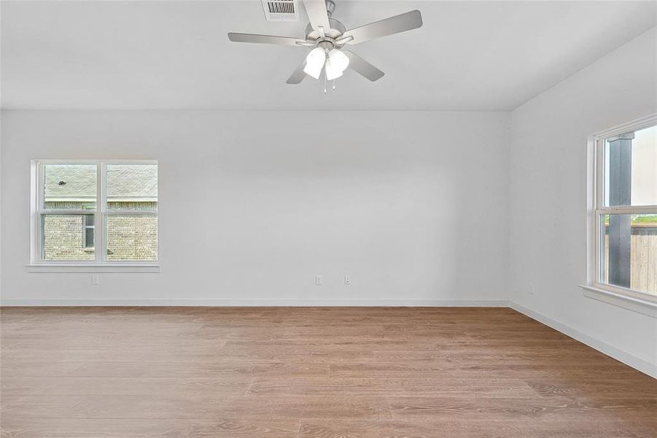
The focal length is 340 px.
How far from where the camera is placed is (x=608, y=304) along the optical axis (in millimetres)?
2857

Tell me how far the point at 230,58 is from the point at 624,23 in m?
2.98

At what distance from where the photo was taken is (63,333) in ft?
11.1

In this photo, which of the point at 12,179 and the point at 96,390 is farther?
the point at 12,179

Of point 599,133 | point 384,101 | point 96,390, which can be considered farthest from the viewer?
point 384,101

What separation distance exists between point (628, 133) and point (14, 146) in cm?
677

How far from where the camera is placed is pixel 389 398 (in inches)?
85.4

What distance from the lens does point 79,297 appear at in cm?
450

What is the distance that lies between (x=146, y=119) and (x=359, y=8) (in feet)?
11.3

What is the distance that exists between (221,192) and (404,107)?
2.61 m

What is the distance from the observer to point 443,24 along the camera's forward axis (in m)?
2.42

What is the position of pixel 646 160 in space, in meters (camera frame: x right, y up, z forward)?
(2.47, 0.45, 2.67)

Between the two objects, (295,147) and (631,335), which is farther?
(295,147)

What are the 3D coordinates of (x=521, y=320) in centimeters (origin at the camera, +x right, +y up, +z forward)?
(218, -114, 389)

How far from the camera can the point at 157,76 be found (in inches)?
131

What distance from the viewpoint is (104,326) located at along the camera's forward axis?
3623 mm

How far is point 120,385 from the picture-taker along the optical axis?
234cm

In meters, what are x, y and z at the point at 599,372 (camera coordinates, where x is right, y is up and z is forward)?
(1.99, -1.13, 2.53)

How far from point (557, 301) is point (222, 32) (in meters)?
3.98

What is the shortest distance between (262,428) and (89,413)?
1049mm

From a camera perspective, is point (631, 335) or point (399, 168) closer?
point (631, 335)

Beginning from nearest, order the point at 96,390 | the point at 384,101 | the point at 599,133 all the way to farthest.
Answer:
the point at 96,390 → the point at 599,133 → the point at 384,101

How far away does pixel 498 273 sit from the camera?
452 centimetres
